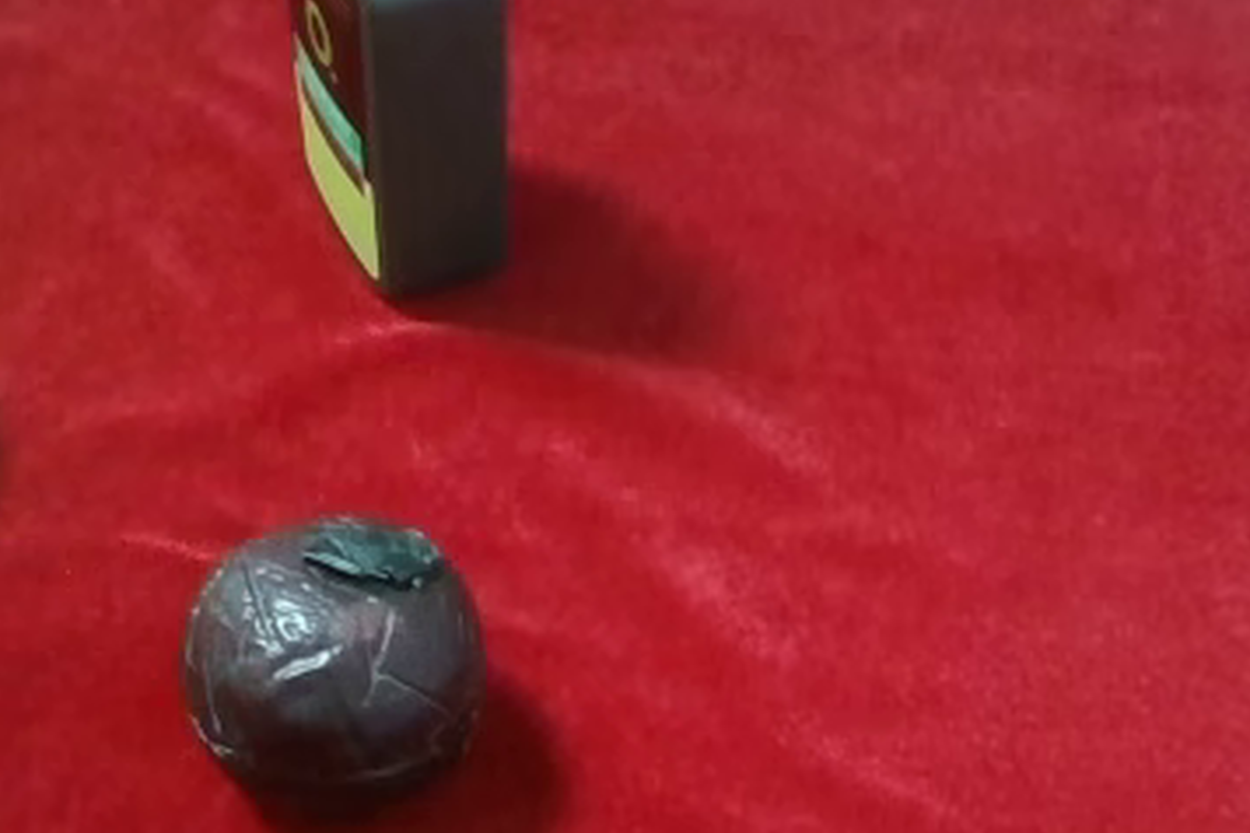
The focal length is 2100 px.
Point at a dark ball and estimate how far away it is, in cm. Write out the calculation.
Pixel: (334, 649)
Endpoints: (183, 663), (484, 663)
Size in pixels = 484 - 183 = 301 px
Physical size: about 5.7 cm
Depth = focal length * physical size / size in pixels = 2100 * 5.7 / 301 = 39.8 cm
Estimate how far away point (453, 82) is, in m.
0.477
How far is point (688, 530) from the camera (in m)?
0.481
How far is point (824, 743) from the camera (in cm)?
44.4
